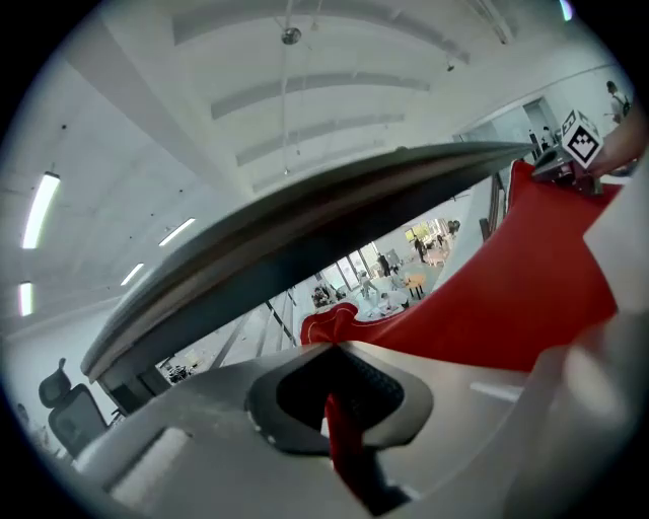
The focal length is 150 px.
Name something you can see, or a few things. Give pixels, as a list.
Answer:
- tablecloth [508,294]

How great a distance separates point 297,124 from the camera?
9.335 feet

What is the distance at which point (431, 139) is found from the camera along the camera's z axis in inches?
143.37

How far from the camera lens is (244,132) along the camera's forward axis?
2378 millimetres
